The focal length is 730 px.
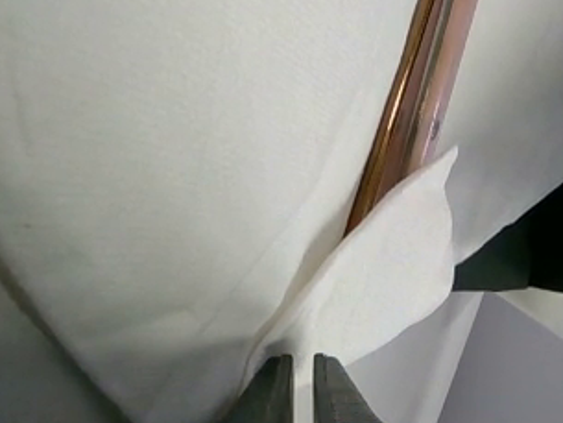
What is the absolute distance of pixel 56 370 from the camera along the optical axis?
0.316 feet

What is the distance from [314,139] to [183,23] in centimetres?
4.8

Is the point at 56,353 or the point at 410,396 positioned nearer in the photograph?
the point at 56,353

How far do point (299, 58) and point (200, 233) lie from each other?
0.120 ft

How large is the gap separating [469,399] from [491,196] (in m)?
0.575

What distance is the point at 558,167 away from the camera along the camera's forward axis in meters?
0.249

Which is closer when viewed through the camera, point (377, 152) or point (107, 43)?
point (107, 43)

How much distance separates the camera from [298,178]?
140mm

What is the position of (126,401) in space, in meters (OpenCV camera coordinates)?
(-0.025, 0.031, 0.113)

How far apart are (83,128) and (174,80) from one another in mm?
17

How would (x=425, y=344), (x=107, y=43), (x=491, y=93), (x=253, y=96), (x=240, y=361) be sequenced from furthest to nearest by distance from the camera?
(x=425, y=344) → (x=491, y=93) → (x=240, y=361) → (x=253, y=96) → (x=107, y=43)

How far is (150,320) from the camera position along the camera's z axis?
110 mm

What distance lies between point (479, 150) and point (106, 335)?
14.1cm

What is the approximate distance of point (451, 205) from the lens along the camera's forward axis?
0.208m

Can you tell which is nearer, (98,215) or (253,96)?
(98,215)

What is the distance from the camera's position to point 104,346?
10.3cm

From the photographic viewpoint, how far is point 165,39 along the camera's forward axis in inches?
3.80

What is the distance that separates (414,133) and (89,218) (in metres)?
0.103

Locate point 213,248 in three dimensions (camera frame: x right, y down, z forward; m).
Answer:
(-0.012, 0.006, 0.121)

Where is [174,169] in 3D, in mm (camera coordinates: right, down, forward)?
(-16, -6, 105)

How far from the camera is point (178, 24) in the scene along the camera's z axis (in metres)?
0.098

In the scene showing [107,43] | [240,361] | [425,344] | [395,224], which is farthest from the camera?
[425,344]

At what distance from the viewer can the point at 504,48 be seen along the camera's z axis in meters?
0.201
